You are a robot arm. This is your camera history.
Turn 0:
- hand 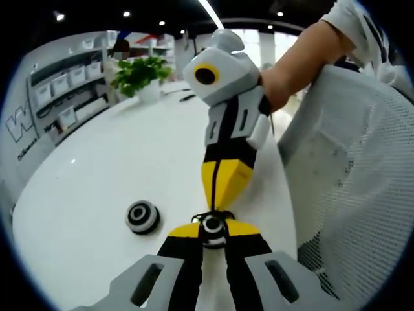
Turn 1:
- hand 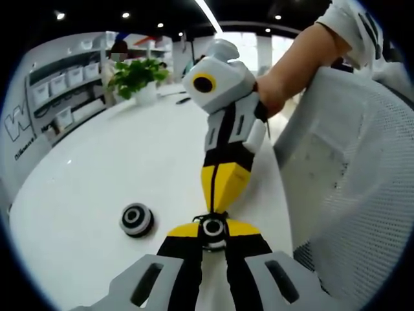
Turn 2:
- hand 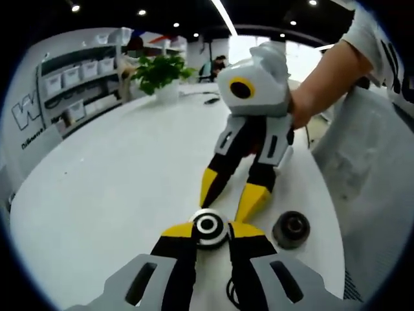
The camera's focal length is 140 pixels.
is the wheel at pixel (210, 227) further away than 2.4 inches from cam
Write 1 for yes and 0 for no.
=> 1
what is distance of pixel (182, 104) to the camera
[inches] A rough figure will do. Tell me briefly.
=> The camera is separated from pixel (182, 104) by 24 inches.
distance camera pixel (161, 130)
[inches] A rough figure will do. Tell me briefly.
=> Pixel (161, 130) sits 14 inches from the camera.
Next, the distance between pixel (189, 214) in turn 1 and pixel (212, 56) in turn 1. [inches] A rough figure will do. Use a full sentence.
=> Between pixel (189, 214) in turn 1 and pixel (212, 56) in turn 1, the distance is 7 inches.
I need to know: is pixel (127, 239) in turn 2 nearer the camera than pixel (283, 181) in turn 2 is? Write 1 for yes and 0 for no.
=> 1
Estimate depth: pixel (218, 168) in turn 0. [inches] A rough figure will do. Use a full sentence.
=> From the lens, pixel (218, 168) in turn 0 is about 5 inches away.
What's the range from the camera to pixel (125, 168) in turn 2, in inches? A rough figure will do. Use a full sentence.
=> From the lens, pixel (125, 168) in turn 2 is about 9 inches away.
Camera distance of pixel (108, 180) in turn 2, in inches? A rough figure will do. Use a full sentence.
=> Judging by eye, pixel (108, 180) in turn 2 is 8 inches from the camera.
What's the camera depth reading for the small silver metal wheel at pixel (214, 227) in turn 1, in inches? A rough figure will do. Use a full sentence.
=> The small silver metal wheel at pixel (214, 227) in turn 1 sits 4 inches from the camera.
